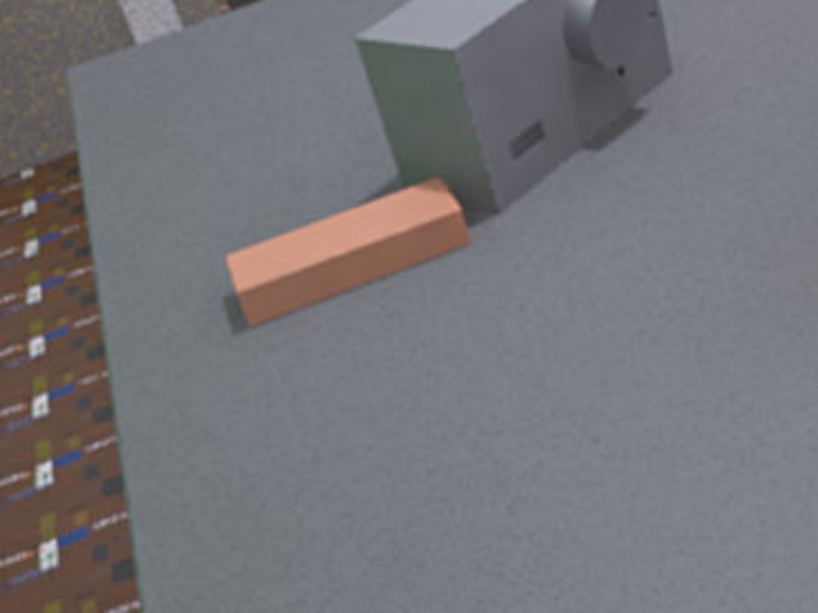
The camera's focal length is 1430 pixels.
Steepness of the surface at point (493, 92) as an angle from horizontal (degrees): 90
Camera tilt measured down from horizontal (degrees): 31
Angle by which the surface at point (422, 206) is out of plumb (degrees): 90
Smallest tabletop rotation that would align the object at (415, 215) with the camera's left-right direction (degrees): 14
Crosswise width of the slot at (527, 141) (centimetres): 1
